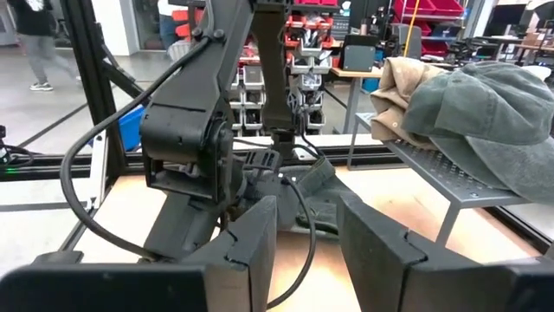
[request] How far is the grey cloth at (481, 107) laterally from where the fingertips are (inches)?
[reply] right 9.5 inches
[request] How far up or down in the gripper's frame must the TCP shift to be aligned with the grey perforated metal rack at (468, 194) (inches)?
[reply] down 4.2 inches
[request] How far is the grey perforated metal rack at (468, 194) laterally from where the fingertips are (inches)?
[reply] right 8.9 inches
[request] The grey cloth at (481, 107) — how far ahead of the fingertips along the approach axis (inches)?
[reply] 9.7 inches
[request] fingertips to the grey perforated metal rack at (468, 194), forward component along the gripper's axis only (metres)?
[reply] 0.209 metres
